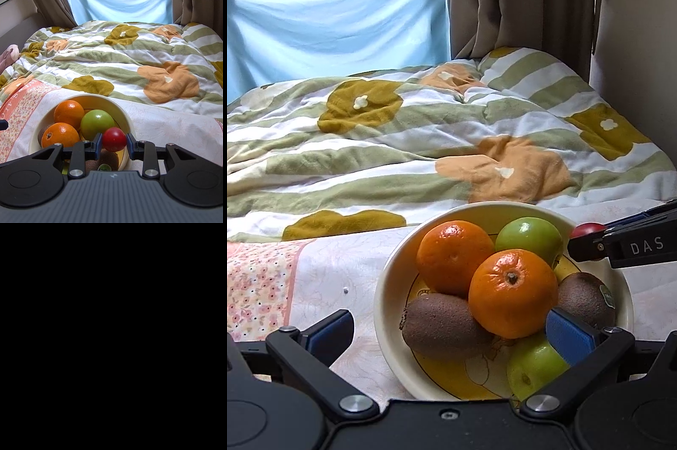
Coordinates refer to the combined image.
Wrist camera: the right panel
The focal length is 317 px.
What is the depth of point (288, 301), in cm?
26.9
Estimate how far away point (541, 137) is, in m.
0.701
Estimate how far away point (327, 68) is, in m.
1.194
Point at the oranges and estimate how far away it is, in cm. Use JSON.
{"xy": [512, 288], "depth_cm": 18.4}
